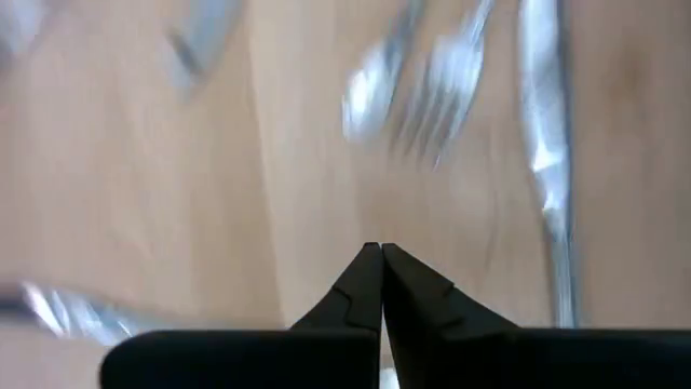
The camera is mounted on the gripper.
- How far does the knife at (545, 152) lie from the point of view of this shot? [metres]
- 0.171 m
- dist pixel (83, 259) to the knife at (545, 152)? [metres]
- 0.259 m
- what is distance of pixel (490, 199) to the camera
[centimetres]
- 17.4 cm
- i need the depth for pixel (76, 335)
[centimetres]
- 19.9 cm
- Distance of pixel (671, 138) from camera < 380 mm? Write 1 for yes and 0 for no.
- 1
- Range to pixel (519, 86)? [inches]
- 6.8 in
